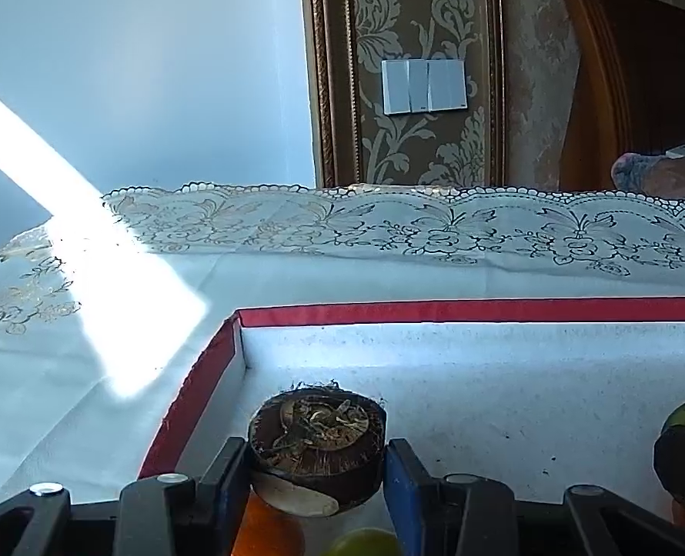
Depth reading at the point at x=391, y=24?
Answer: 85.8 cm
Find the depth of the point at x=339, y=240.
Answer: 49.2 cm
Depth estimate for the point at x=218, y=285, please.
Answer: 41.0 cm
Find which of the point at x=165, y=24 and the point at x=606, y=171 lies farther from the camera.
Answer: the point at x=606, y=171
